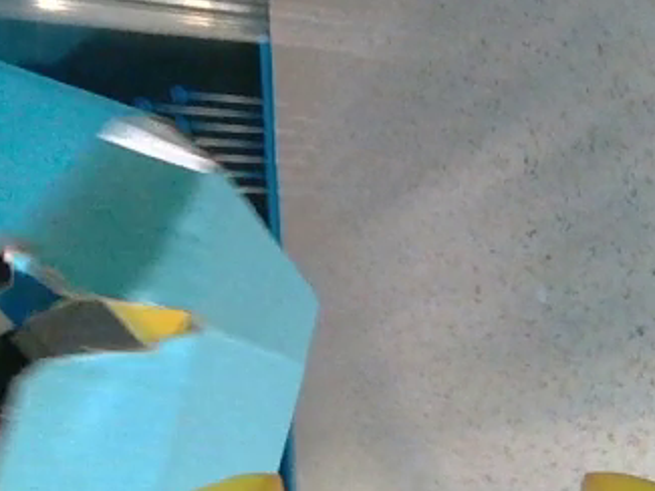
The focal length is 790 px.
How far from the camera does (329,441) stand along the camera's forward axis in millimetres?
688

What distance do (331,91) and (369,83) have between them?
88 mm

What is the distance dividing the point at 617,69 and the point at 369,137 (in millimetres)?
290

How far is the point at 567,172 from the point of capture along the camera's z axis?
14.46 inches

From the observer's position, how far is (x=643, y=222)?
0.316 meters

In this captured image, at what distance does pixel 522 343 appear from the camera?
0.404m

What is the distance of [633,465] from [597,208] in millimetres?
113

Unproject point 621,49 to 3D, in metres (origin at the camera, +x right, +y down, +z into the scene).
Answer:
(0.128, -0.086, 0.329)

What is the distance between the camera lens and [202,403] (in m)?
0.256

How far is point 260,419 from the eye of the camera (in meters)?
0.278

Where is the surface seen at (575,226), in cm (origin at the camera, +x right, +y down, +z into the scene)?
(11.6, -0.9, 36.0)

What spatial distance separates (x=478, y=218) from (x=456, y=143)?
5.3 centimetres

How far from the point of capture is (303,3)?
77.8 cm

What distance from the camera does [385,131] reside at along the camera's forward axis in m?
0.576

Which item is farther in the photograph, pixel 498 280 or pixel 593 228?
pixel 498 280

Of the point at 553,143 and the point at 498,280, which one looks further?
the point at 498,280

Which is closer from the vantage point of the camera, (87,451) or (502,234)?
(87,451)

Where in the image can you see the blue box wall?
(146, 224)
